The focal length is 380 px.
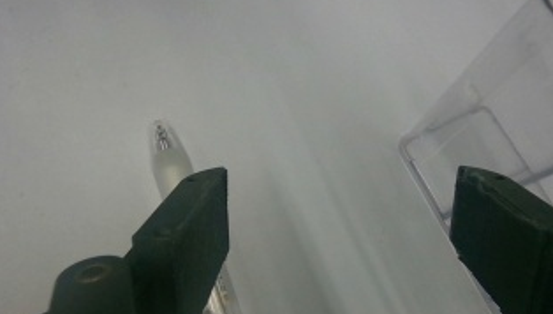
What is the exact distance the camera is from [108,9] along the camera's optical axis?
0.674 feet

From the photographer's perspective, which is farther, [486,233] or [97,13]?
[97,13]

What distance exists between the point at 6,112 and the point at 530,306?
212 mm

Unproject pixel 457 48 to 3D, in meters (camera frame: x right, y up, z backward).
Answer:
(0.101, 0.060, -0.207)

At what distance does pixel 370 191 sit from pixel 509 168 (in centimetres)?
6.6

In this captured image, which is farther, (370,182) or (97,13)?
(97,13)

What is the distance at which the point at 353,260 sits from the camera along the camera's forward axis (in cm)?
16.5

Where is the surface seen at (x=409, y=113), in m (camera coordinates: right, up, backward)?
(0.068, 0.022, -0.192)

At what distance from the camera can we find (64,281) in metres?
0.064

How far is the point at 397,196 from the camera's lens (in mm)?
176

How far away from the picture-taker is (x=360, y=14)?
21.2 centimetres

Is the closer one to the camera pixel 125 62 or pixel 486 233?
pixel 486 233

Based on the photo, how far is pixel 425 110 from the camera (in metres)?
0.193

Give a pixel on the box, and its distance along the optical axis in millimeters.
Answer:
(550, 92), 96 millimeters

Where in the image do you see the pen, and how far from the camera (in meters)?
(168, 154), 0.180 meters

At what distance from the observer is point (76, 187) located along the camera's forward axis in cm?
17.3

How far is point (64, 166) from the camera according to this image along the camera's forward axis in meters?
0.176

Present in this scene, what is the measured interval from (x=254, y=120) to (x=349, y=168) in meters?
0.051

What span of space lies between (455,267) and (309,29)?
0.140 metres
